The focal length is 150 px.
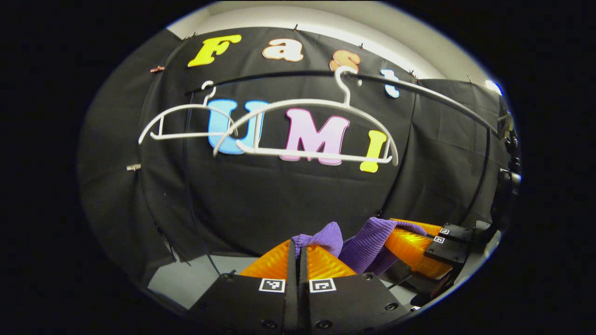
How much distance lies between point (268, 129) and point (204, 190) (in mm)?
519

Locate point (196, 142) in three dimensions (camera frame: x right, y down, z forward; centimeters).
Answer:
(-51.1, -15.4, 61.1)

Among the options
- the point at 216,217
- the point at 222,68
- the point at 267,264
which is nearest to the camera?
the point at 267,264

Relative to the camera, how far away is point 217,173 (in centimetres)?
68.9

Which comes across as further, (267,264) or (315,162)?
(315,162)

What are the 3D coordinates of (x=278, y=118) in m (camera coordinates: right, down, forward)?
(-0.096, -0.287, 0.691)

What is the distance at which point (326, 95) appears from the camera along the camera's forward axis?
0.704 metres

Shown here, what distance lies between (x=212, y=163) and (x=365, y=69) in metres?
1.130

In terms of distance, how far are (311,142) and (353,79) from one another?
549 mm

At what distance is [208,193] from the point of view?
71.3 cm

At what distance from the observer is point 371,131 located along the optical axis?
76.5cm

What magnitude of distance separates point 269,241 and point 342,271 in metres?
0.918

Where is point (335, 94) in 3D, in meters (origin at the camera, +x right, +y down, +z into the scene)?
(0.204, -0.470, 0.709)

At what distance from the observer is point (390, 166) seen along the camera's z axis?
2.489 ft

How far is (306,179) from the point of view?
0.721 meters

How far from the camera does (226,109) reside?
2.068ft

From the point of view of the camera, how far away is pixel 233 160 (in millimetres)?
681

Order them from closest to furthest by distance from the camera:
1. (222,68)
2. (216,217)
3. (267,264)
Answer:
(267,264) → (222,68) → (216,217)

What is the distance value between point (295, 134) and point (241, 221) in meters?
0.632

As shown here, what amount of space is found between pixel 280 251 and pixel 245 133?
691 millimetres

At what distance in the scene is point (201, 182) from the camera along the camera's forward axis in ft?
2.255

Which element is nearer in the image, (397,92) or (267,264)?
(267,264)
